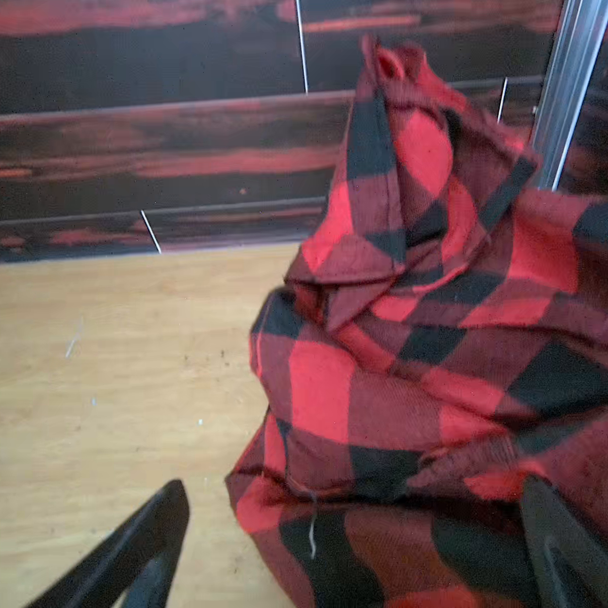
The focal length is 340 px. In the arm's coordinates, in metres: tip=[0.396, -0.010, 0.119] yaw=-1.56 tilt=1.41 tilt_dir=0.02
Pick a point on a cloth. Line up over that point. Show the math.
Cloth: at (494, 332)
Where the gripper would land: (350, 579)
Gap right in the picture ≈ 0.066 m
Gap up in the picture ≈ 0.064 m
Picture right, in the arm's axes = (cos(yaw), sin(yaw)) = (cos(-1.56), sin(-1.56)) = (0.011, -1.000)
Picture up, in the arm's axes = (-sin(yaw), cos(yaw)) = (1.000, 0.011)
Move = gap right * picture right + gap up * picture up = 0.066 * (0.011, -1.000) + 0.064 * (1.000, 0.011) = (0.065, -0.065) m
Target = tip + move = (0.396, -0.010) + (0.065, -0.065) = (0.461, -0.075) m
Distance to move = sqrt(0.065^2 + (-0.065)^2) = 0.092 m
Lined up before the move (within 0.02 m)? 0.092 >= 0.02, so no
